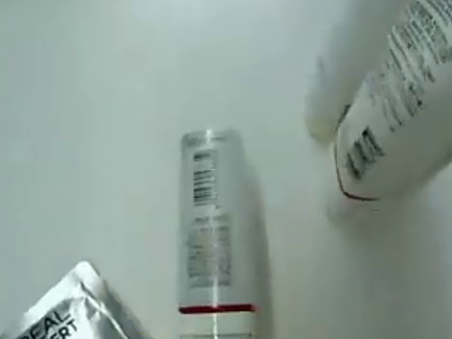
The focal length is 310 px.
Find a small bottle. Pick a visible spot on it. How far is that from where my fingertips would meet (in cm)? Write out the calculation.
Where the fingertips would meet: at (193, 327), depth ~ 12.4 cm
Small bottle: at (217, 278), depth ~ 11.0 cm
Forward = object depth - fingertip depth = 11.0 - 12.4 = -1.4 cm
Right of the fingertips ~ 0.9 cm
Down from the fingertips ~ -2.5 cm
Total distance = sqrt(forward**2 + right**2 + down**2) = sqrt((-1.4)**2 + 0.9**2 + (-2.5)**2) = 3.0 cm
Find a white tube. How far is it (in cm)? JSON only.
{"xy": [414, 89], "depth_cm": 7.7}
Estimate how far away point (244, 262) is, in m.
0.115
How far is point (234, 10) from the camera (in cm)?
25.4
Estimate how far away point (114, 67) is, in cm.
22.6
